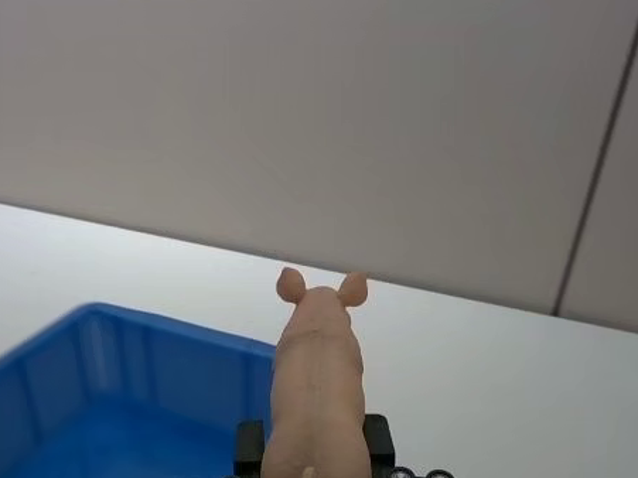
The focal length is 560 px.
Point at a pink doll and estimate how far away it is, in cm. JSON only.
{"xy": [319, 381], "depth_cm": 15.3}
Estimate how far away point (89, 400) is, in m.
0.389
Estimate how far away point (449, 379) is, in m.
0.440
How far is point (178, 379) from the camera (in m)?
0.367
